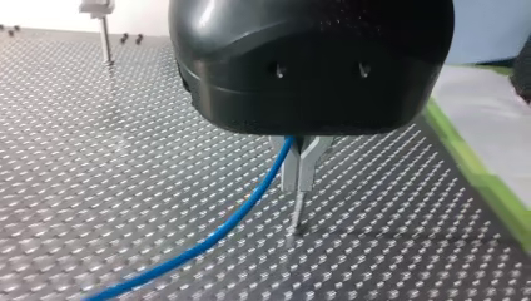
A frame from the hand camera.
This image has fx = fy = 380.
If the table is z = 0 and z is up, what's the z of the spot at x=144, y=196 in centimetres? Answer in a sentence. It's 0.0 cm up.
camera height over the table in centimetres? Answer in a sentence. The camera is at 29.1 cm.
